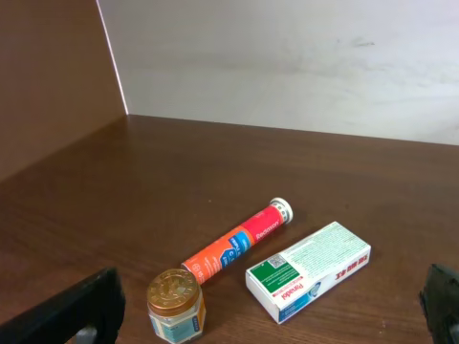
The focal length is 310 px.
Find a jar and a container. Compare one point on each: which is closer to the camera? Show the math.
Jar: pixel (176, 306), depth ≈ 22.9 cm
Container: pixel (289, 280), depth ≈ 27.5 cm
Depths: 22.9 < 27.5
Answer: jar
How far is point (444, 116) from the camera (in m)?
0.555
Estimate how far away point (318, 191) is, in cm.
44.8
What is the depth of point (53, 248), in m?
0.354
